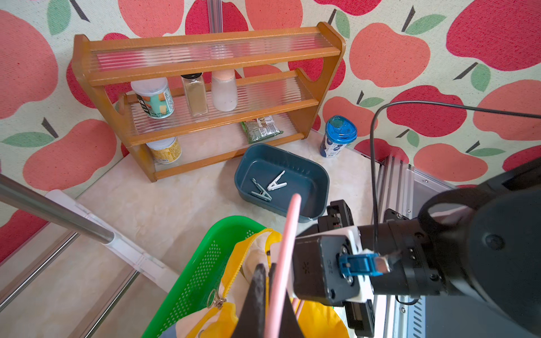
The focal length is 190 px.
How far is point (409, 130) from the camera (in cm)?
59.6
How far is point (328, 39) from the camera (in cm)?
44.8
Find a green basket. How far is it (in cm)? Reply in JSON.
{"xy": [200, 278], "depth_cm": 36.6}
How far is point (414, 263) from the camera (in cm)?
16.5
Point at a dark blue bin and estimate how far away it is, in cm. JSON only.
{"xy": [265, 160], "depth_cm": 58.5}
